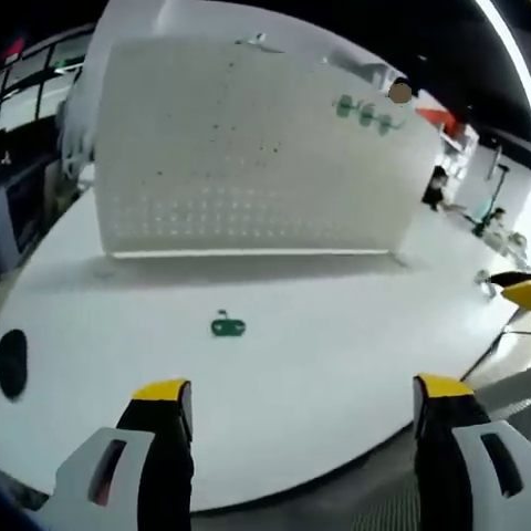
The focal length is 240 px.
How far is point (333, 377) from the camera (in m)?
0.271
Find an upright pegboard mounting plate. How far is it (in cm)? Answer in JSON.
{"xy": [241, 156], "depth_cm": 33.0}
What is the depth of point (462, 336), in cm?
40.2
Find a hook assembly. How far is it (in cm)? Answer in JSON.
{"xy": [228, 328], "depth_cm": 27.8}
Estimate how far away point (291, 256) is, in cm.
48.6
